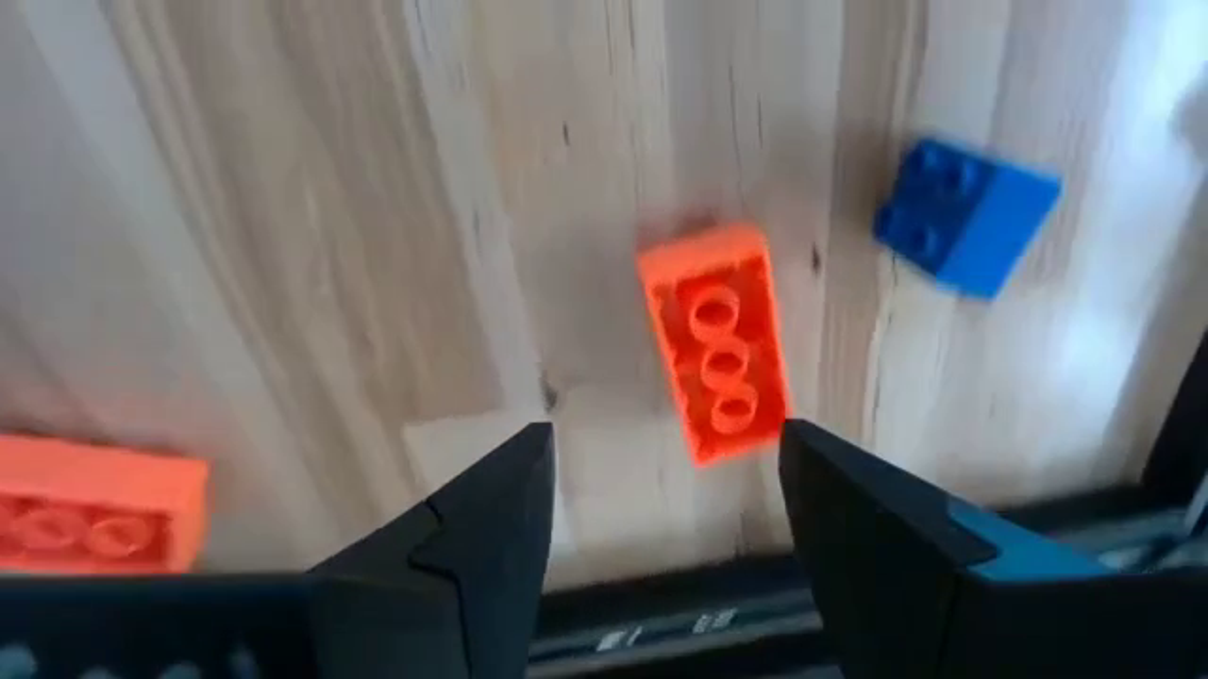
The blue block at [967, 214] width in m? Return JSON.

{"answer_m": 0.04}

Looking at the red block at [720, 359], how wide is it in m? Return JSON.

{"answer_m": 0.03}

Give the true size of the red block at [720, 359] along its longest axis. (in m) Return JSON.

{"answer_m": 0.07}

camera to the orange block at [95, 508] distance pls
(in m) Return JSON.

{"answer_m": 0.17}

